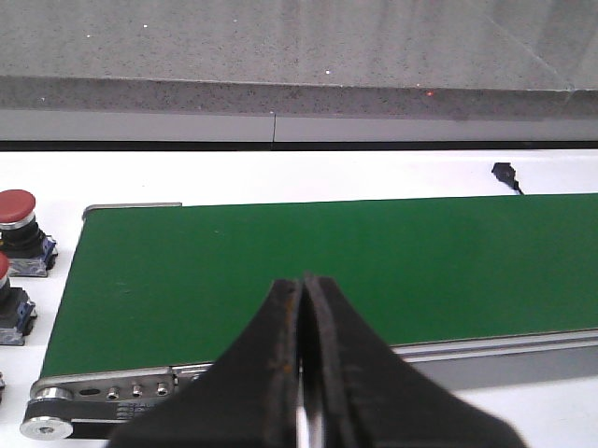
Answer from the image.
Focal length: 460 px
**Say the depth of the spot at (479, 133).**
0.62 m, roughly.

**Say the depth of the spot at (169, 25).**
0.62 m, roughly.

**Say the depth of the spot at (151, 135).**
0.56 m, roughly.

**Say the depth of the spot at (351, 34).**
0.66 m, roughly.

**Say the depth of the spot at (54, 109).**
0.51 m, roughly.

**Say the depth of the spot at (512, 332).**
0.32 m, roughly.

